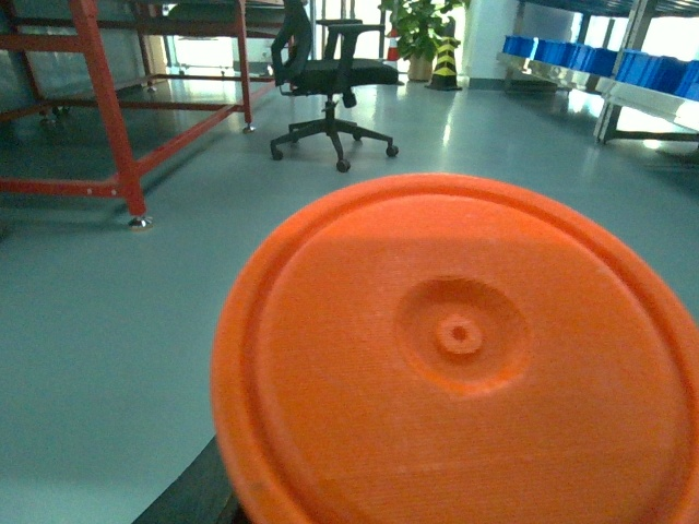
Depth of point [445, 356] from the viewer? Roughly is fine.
3 in.
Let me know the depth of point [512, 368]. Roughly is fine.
3 in.
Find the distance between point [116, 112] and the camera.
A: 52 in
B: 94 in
A
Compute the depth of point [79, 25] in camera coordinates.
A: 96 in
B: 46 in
B
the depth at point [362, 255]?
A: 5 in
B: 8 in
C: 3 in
C
